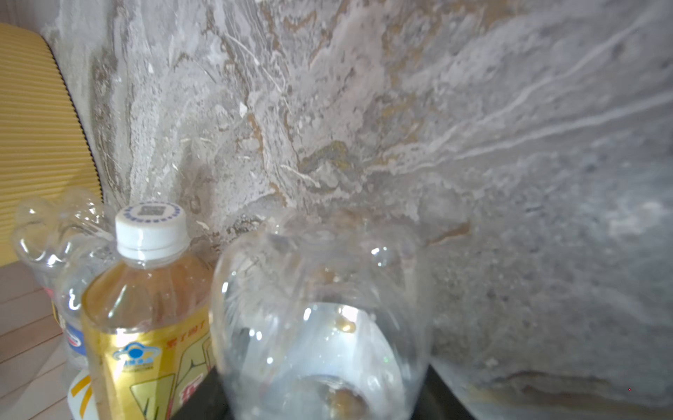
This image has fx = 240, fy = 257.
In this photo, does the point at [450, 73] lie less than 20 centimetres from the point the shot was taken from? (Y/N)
Y
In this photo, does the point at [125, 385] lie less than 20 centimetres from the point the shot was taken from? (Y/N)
Y
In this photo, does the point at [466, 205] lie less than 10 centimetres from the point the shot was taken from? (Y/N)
Y
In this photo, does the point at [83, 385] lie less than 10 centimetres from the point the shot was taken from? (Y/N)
N
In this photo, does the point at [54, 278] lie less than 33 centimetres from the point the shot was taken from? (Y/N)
Y
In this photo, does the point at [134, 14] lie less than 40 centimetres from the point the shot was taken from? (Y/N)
Y
